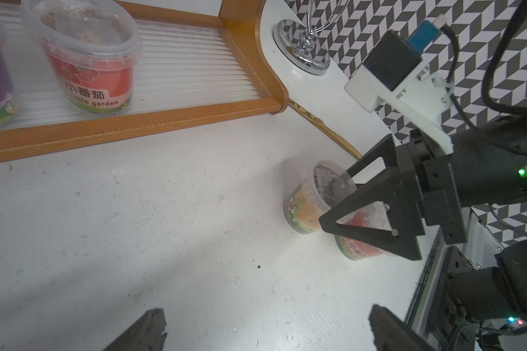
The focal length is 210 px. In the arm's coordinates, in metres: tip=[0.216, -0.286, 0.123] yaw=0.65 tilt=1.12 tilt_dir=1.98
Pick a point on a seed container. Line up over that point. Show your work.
Seed container: at (304, 206)
Spot straight below the gripper: (200, 328)
Offset right in the picture: about 0.092 m
Offset up in the picture: about 0.110 m
Picture right, in the arm's axes = (cos(yaw), sin(yaw)) = (cos(0.65), sin(0.65)) = (0.796, 0.605)
Picture up, in the arm's axes = (-sin(yaw), cos(yaw)) = (-0.605, 0.796)
Move = offset right * picture right + offset up * picture up = 0.092 * (0.796, 0.605) + 0.110 * (-0.605, 0.796) = (0.007, 0.143) m
Goal = tip + move = (0.216, -0.286) + (0.007, 0.143) = (0.223, -0.143) m
Distance to move = sqrt(0.007^2 + 0.143^2) = 0.143 m
Lined up before moving (within 0.02 m)? 0.143 >= 0.02, so no
